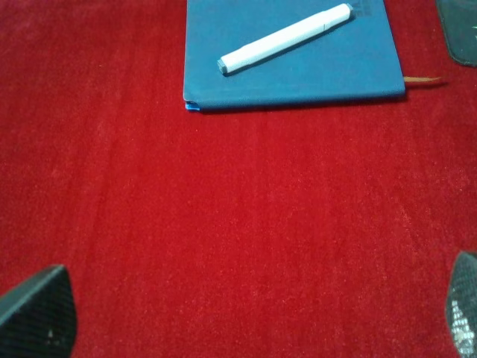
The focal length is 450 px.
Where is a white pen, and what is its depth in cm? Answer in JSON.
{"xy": [318, 22], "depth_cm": 45.6}
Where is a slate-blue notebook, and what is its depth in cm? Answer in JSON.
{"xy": [350, 63], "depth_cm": 44.4}
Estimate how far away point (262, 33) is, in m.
0.472
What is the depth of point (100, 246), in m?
0.378
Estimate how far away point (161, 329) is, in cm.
34.0
